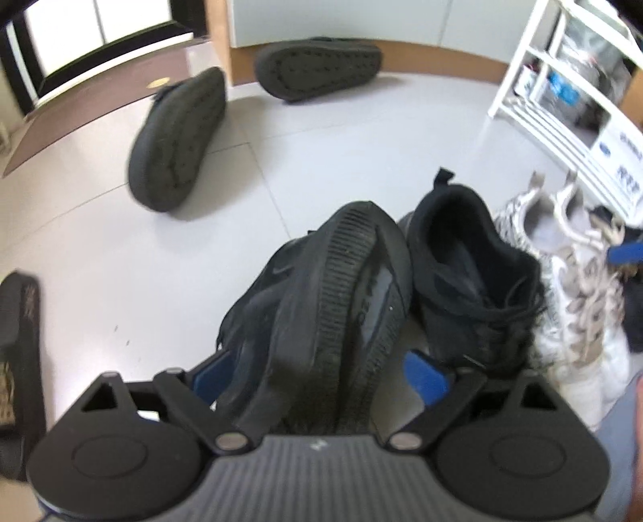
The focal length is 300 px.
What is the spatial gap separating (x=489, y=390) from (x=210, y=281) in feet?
0.905

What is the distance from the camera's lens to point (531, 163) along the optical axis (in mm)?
461

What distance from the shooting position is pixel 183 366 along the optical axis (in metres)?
0.252

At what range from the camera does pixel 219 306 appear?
0.931ft

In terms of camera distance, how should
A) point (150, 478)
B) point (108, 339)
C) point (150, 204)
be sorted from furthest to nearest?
point (150, 204)
point (108, 339)
point (150, 478)

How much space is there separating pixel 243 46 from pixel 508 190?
1.815ft

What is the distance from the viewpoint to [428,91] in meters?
0.548

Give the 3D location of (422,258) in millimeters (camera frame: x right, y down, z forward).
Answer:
(81, -19, 220)

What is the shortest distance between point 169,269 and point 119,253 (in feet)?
0.267

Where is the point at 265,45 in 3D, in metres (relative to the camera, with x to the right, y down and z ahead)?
(-0.105, -0.468, 0.440)

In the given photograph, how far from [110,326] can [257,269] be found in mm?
178

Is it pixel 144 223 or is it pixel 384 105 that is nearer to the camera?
pixel 144 223

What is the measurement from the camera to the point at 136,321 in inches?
10.51

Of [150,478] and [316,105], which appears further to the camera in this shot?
[316,105]

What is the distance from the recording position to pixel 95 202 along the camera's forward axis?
0.340 m

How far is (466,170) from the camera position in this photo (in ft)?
1.356

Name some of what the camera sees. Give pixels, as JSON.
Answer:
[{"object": "white rack", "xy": [581, 84]}, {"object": "black sneaker", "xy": [321, 305]}]

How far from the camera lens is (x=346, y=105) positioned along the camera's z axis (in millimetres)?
476
